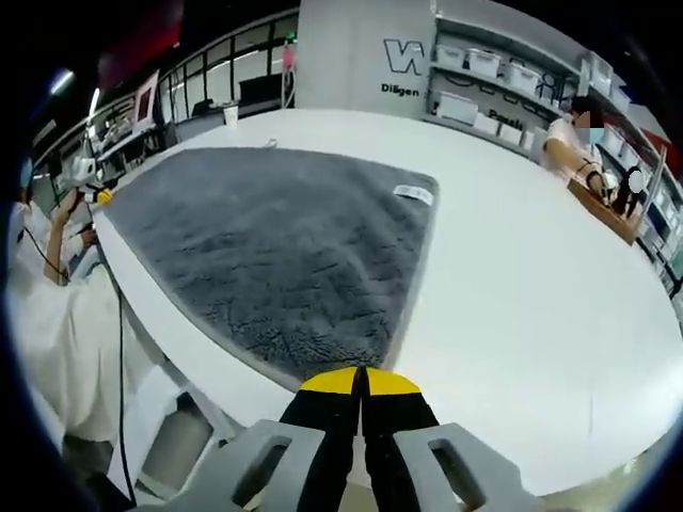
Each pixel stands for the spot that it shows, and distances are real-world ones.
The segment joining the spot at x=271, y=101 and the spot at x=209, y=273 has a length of three hundred eight centimetres.
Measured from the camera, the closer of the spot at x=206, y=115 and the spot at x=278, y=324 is the spot at x=278, y=324.
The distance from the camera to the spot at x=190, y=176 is thirty-one centimetres.
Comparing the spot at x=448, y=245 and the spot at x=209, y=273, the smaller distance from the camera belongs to the spot at x=209, y=273.
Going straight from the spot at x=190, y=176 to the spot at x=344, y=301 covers thirty-nine centimetres.
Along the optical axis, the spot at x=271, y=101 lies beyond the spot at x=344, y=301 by two hundred two centimetres.
